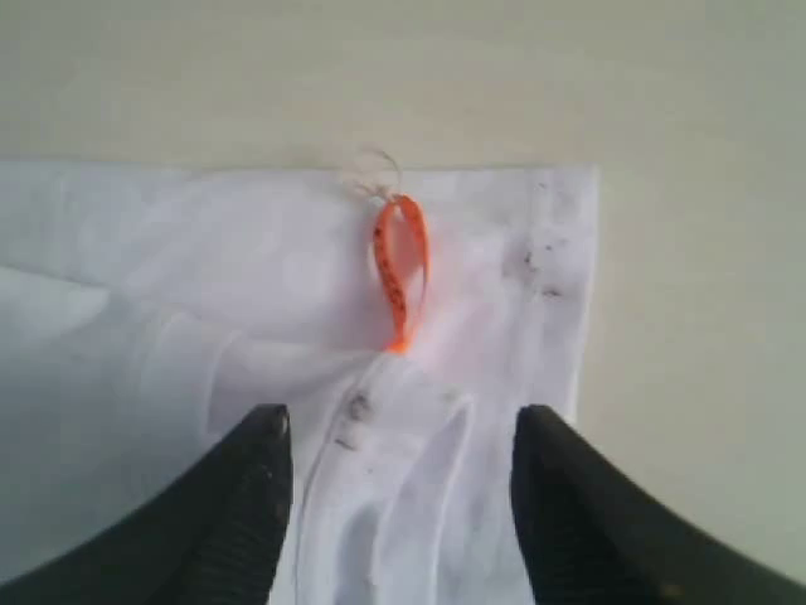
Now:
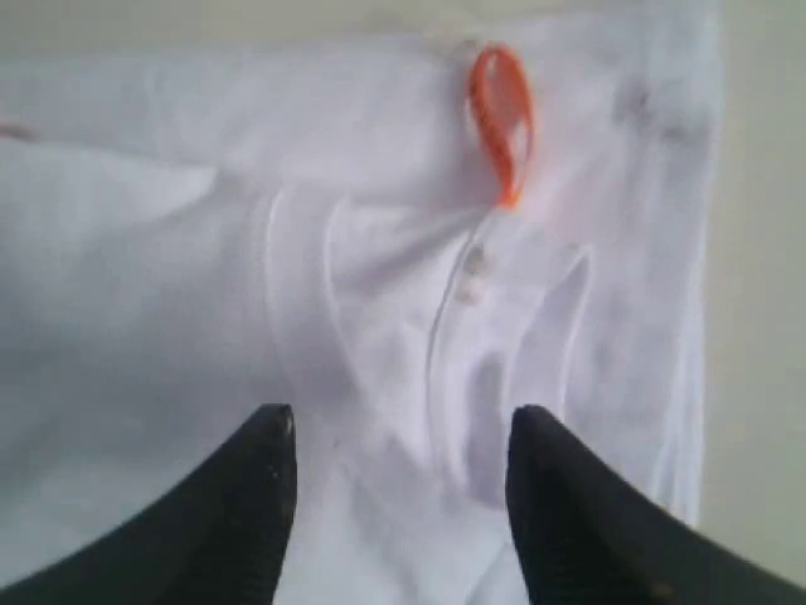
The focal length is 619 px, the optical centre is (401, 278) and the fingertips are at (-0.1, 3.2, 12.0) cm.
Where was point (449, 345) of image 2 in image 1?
[325, 493]
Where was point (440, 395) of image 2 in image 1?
[311, 548]
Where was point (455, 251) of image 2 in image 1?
[340, 393]
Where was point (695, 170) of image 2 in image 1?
[572, 326]
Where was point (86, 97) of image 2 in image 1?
out of view
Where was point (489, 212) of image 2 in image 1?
[377, 356]
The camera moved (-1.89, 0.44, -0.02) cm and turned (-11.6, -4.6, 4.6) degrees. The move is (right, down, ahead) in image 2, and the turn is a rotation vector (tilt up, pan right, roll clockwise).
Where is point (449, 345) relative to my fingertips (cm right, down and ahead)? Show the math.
In image 1: (325, 493)
Lens distortion: small
With the camera's turn undone = (325, 493) rotated by (11.6, 4.6, -4.6) degrees = (389, 362)
Disparity in x = 389 - 449 = -60 px
Pixels from centre = 389 - 401 = -12 px
Depth = (focal length × move right - pixels from centre × move ahead) / disparity = (619 × (-1.89) - (-12) × (-0.02)) / (-60) = (-1169.91 - 0.24) / (-60) = -1170.15 / (-60) = 19.5 cm
Right of the camera = (x - centre x) × depth / focal length = (449 - 401) × 19.5 / 619 = 1.5 cm
Down from the camera = (y - centre y) × depth / focal length = (345 - 278) × 19.5 / 619 = 2.1 cm
From the fingertips = (right, down, depth) - fingertips = (1.5, 2.1, 19.5) - (-0.1, 3.2, 12.0) = (1.6, -1.1, 7.5) cm
Between the fingers? no
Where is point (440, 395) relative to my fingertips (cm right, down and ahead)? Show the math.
In image 1: (311, 548)
Lens distortion: small
With the camera's turn undone = (311, 548) rotated by (11.6, 4.6, -4.6) degrees = (381, 412)
Disparity in x = 381 - 440 = -59 px
Pixels from centre = 381 - 401 = -20 px
Depth = (focal length × move right - pixels from centre × move ahead) / disparity = (619 × (-1.89) - (-20) × (-0.02)) / (-59) = (-1169.91 - 0.4) / (-59) = -1170.31 / (-59) = 19.8 cm
Right of the camera = (x - centre x) × depth / focal length = (440 - 401) × 19.8 / 619 = 1.2 cm
Down from the camera = (y - centre y) × depth / focal length = (395 - 278) × 19.8 / 619 = 3.7 cm
From the fingertips = (right, down, depth) - fingertips = (1.2, 3.7, 19.8) - (-0.1, 3.2, 12.0) = (1.3, 0.5, 7.8) cm
Between the fingers? no
